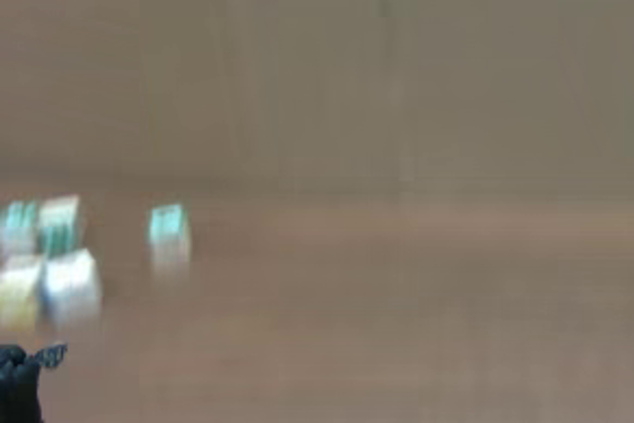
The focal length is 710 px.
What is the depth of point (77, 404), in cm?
41.8
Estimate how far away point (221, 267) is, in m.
0.56
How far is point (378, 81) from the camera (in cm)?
63.6
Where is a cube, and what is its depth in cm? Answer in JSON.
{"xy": [72, 271], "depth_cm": 50.8}
